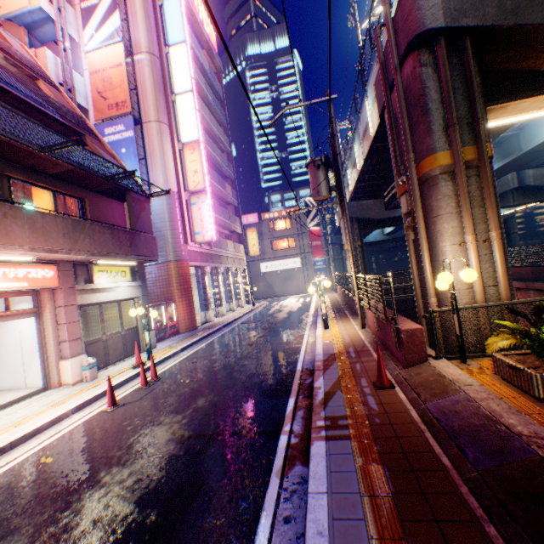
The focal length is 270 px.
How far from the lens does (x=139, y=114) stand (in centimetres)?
1725

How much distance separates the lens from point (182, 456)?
4637 mm

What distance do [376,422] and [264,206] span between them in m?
68.8

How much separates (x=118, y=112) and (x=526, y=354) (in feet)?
70.3

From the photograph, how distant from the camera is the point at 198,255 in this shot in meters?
19.8

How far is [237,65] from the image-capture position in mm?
71625

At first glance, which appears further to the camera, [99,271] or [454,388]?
[99,271]

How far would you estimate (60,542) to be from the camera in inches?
128

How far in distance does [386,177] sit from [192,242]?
16.3 meters

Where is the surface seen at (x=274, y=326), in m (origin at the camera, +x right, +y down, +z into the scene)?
(0.12, 3.19, 15.81)

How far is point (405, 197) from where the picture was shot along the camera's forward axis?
8.51 m

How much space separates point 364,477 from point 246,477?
1.66 m

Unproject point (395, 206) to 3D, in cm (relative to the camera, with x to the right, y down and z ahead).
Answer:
(1191, -635, 2620)

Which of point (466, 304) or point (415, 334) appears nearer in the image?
point (415, 334)

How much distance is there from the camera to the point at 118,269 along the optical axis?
38.4 feet

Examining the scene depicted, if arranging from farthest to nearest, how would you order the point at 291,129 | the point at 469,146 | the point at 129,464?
the point at 291,129, the point at 469,146, the point at 129,464

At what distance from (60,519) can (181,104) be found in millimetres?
21506

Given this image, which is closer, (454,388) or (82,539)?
(82,539)

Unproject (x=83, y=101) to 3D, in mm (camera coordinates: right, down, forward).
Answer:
(-12254, -11092, 17703)

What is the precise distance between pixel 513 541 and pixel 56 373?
11.3 metres

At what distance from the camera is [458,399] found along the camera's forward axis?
4430mm

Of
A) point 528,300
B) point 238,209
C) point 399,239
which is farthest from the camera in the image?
point 399,239

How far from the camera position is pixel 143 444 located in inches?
204
